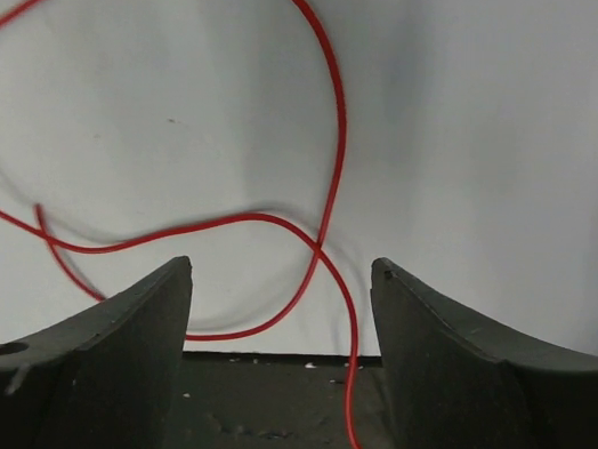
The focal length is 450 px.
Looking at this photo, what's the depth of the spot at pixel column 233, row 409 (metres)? Close to 0.276 m.
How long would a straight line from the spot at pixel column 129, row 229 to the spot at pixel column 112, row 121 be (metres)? Looks like 0.056 m.
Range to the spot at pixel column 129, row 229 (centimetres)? About 22.3 cm.
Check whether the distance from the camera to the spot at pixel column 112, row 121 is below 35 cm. yes
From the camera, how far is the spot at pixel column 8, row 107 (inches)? 7.9 in from the camera.
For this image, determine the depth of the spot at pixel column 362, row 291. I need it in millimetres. Looks like 214 mm.
